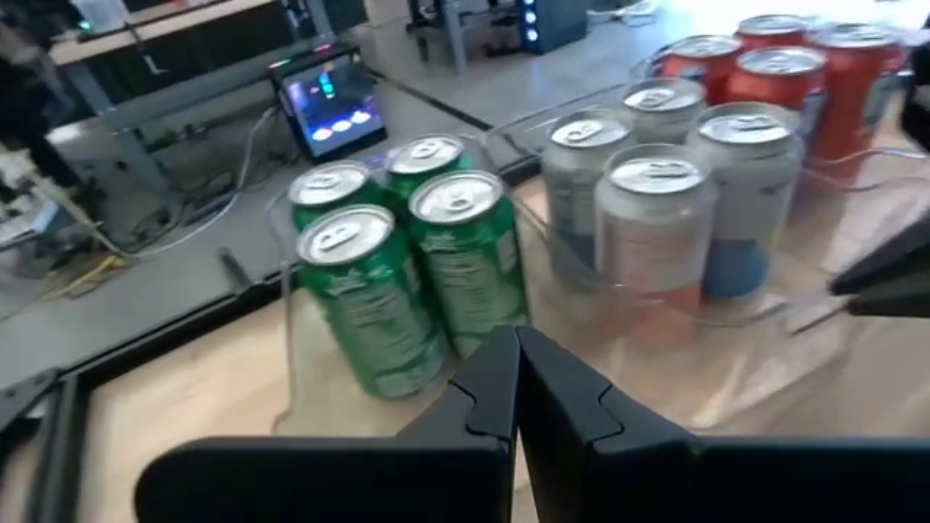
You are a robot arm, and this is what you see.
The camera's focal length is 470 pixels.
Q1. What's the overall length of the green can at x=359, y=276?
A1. 0.130 m

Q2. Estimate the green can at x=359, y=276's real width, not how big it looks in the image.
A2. 0.059 m

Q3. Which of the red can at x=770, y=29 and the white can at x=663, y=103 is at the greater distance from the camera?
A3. the red can

